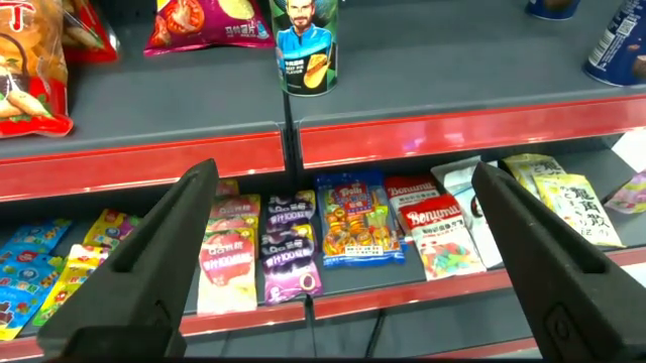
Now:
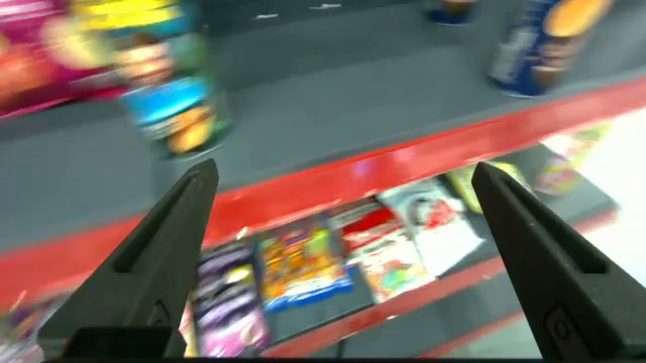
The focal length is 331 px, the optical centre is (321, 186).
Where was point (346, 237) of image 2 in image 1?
[406, 215]
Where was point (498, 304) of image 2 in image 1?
hidden
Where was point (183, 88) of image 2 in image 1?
[316, 34]
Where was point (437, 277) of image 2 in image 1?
[488, 269]
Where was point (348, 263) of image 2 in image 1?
[405, 239]
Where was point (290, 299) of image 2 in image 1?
[347, 260]
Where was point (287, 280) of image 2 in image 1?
[346, 242]
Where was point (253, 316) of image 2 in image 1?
[310, 268]
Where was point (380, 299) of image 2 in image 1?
[430, 277]
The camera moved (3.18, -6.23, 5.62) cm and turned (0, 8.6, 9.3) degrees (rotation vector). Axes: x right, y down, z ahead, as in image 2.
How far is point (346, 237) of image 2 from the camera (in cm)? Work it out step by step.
Match in image 1: (406, 215)
Lens distortion: small
Corrected for the turn = (406, 215) rotated by (0, -8.6, -9.3) degrees = (358, 204)
Parallax in y = 204 − 237 = -33 px
Pixels from centre = 204 − 186 = 18 px
Depth = (focal length × move down − pixels from centre × move ahead) ÷ parallax = (331 × (-6.23) − 18 × 5.62) ÷ (-33) = (-2062.13 − 101.16) ÷ (-33) = -2163.29 ÷ (-33) = 65.6 cm
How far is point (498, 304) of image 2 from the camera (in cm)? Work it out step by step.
Match in image 1: hidden, so can't triangulate
Estimated depth ≈ 102.0 cm
